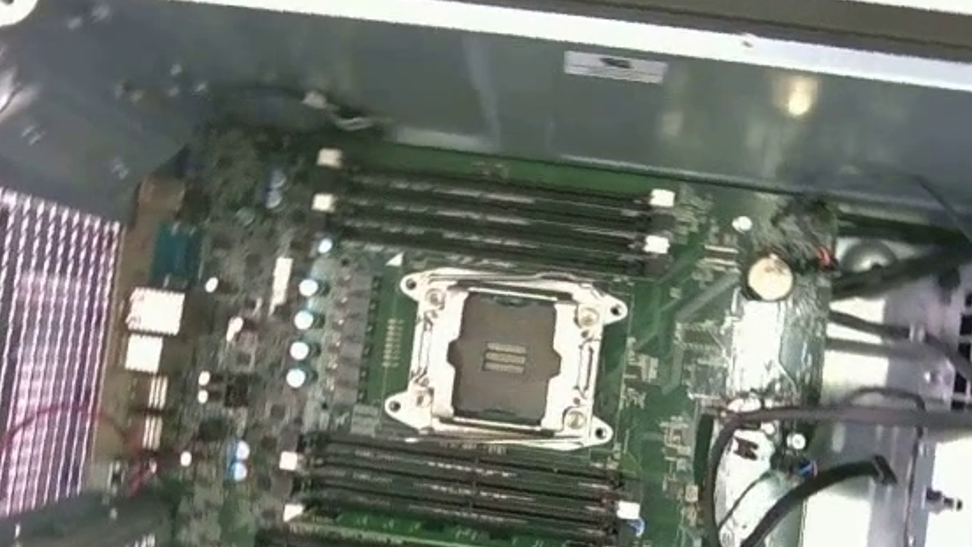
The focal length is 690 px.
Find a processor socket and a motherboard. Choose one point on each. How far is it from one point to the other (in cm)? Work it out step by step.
Processor socket: pixel (507, 345), depth: about 31.3 cm
Motherboard: pixel (456, 368), depth: about 31.2 cm
Offset across the image: about 2.5 cm
Depth offset = 31.3 - 31.2 = 0.1 cm
Distance = sqrt(offset across the image^2 + depth offset^2) = sqrt(2.5^2 + 0.1^2) = 2.5 cm
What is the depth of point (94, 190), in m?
0.257
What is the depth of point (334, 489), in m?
0.312
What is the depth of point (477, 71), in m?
0.214
